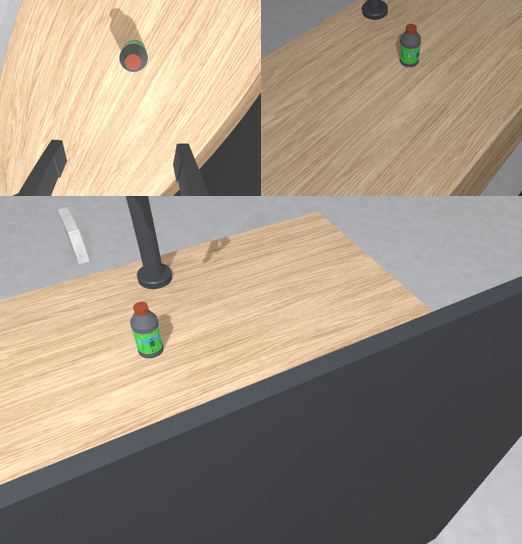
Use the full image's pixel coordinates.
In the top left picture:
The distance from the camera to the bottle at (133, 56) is 36 cm.
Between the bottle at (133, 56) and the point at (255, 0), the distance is 37 cm.
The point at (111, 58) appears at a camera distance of 49 cm.
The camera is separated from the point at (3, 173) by 67 cm.
